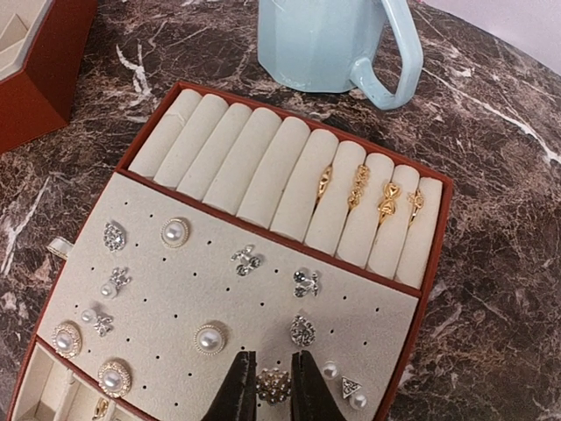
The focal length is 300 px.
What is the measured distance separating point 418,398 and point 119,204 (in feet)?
0.56

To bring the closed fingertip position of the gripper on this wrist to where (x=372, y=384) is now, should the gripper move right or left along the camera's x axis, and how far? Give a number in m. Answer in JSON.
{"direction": "right", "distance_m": 0.039}

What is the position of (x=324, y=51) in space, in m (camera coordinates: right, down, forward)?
(0.028, -0.086, 0.145)

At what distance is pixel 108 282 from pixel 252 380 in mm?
74

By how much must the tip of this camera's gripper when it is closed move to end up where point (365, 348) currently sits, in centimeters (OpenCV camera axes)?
(3.6, 0.1, 1.1)

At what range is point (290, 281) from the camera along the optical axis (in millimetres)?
114

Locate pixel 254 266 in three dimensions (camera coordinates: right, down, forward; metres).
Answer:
(-0.007, 0.021, 0.114)

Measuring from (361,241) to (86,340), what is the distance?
125 millimetres

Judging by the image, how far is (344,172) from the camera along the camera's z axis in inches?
5.22

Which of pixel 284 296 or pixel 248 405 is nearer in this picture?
pixel 248 405

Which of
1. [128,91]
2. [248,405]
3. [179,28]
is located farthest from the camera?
[179,28]

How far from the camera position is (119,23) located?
21.3 cm

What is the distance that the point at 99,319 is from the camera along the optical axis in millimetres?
104

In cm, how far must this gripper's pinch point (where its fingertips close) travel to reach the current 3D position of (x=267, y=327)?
1.7

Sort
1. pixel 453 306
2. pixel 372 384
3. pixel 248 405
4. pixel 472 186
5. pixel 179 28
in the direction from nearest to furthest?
pixel 248 405 < pixel 372 384 < pixel 453 306 < pixel 472 186 < pixel 179 28

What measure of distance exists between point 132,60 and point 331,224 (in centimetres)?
18.9

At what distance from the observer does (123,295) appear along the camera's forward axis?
0.11m

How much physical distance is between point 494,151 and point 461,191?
52 mm

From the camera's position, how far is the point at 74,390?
0.331 ft

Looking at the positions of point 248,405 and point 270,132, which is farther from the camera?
point 270,132

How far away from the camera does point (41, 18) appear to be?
0.13 m

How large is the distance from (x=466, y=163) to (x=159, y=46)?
233mm

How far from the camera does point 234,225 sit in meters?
0.12

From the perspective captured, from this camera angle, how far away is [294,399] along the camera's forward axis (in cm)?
6.6

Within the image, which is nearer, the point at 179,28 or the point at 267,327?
the point at 267,327

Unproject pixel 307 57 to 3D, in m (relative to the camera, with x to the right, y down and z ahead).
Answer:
(0.019, -0.085, 0.151)

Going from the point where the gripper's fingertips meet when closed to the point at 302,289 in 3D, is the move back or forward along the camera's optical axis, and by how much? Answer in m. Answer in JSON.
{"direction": "forward", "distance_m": 0.019}
